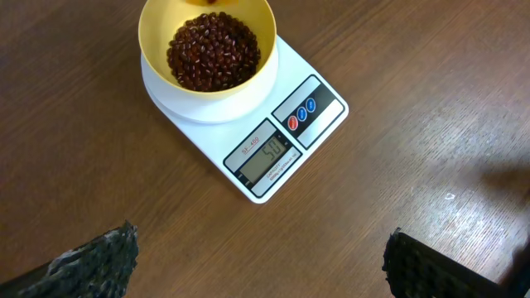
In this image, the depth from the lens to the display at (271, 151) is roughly 287 mm.
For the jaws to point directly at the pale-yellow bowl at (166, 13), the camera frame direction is up.
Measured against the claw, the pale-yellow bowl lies left.
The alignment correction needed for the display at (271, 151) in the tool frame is 6 mm to the right and 56 mm down.
